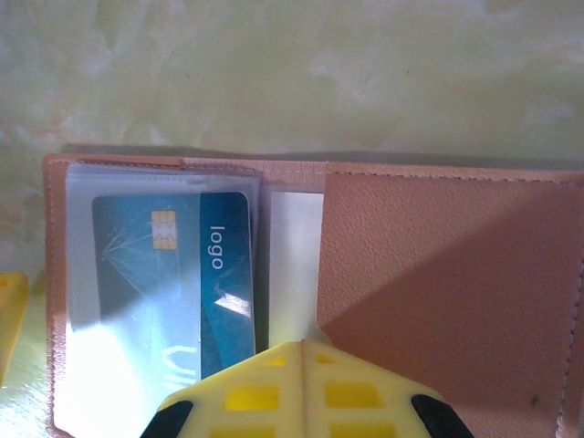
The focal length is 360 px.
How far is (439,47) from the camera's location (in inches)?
3.26

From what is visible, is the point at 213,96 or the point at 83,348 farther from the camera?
the point at 83,348

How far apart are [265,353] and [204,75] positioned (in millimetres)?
80

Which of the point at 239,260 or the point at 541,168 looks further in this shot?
the point at 239,260

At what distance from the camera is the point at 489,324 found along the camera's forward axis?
0.273 feet

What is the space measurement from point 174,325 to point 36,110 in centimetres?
9.7

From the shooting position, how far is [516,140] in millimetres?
79

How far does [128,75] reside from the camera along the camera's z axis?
11.5cm

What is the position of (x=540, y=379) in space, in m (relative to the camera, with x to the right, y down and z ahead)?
(0.056, 0.037, 0.080)

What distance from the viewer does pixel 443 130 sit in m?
0.084

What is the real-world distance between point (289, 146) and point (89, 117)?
0.076m

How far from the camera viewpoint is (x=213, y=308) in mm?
104

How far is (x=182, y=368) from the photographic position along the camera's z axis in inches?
4.27

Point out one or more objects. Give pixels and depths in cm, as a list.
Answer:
- blue credit card (173, 283): 10.8 cm

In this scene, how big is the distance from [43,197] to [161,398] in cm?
8.7

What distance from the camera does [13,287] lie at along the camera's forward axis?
0.121 meters

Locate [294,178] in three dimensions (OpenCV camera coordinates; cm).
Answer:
(0.0, -1.1, 9.8)

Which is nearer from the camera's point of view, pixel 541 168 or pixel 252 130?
pixel 541 168
